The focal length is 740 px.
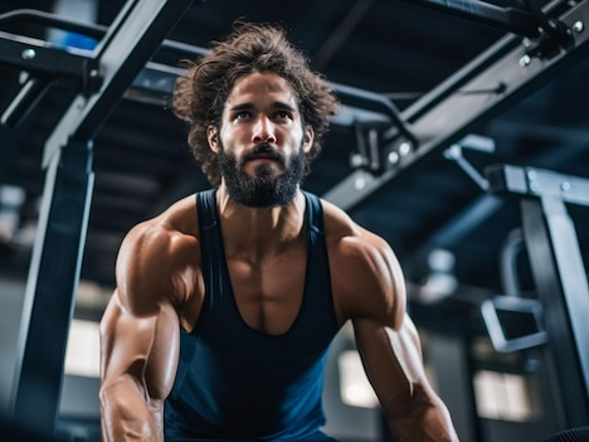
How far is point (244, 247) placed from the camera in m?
1.86

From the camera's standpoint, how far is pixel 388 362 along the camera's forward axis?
1.79 m

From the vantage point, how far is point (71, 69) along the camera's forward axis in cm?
227

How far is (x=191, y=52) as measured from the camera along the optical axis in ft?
8.08

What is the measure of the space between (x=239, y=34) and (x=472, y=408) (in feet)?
7.99

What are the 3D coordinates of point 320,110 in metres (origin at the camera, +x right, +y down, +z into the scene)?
(0.07, -0.32, 2.15)

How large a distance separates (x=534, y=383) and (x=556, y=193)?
7.37m

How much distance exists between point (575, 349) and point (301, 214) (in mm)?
1171

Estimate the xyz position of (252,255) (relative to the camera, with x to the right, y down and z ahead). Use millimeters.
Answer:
(-106, 85, 1859)

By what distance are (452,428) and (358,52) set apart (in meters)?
3.46

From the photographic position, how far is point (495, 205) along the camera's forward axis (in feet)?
21.8

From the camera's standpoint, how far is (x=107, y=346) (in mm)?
1657

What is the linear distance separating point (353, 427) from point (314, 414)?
21.6ft

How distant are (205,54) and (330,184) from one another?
12.6 ft

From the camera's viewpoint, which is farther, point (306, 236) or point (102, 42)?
point (102, 42)

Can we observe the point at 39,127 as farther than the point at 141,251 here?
Yes

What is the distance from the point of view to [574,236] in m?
2.74

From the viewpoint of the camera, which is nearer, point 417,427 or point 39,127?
point 417,427

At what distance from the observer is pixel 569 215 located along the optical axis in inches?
113

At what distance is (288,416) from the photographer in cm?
186

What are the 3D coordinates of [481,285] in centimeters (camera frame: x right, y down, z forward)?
(210, 72, 844)

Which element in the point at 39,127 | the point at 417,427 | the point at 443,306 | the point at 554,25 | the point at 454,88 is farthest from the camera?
the point at 443,306

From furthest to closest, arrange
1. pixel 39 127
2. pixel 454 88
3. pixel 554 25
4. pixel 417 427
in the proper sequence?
pixel 39 127 → pixel 454 88 → pixel 554 25 → pixel 417 427
